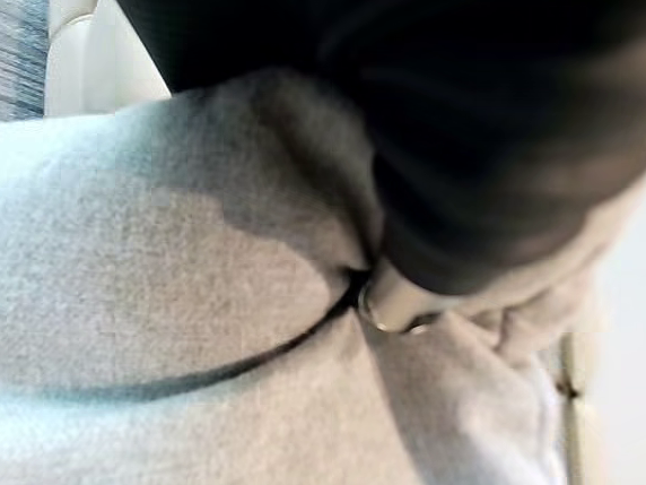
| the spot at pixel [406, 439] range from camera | 8.7 centimeters |
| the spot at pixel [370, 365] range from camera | 9.3 centimeters |
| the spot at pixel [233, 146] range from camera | 7.1 centimeters |
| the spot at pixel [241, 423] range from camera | 7.2 centimeters |
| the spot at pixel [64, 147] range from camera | 7.6 centimeters |
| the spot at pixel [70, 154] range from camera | 7.6 centimeters |
